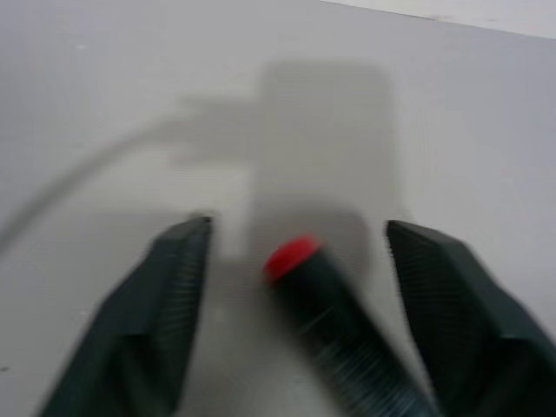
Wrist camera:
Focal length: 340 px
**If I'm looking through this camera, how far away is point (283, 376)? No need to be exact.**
3 inches

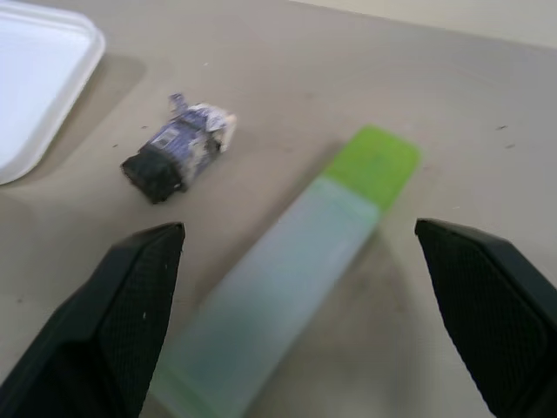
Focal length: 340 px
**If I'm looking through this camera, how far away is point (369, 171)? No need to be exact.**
5 inches

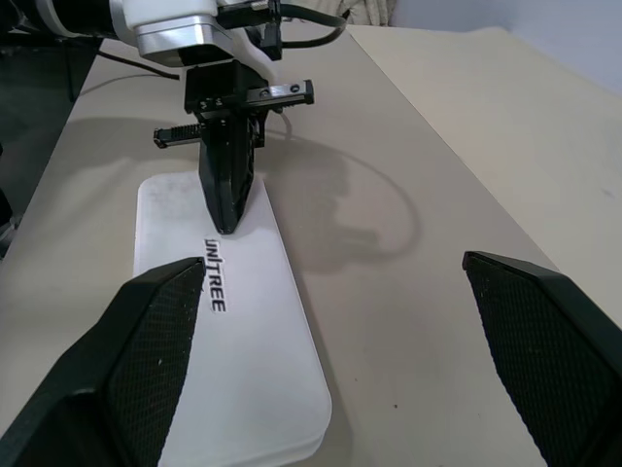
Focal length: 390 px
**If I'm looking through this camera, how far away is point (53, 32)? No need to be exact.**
10 inches

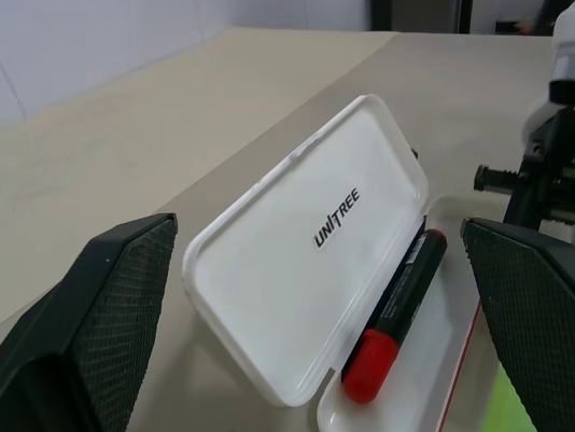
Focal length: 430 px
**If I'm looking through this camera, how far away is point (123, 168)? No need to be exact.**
18 inches

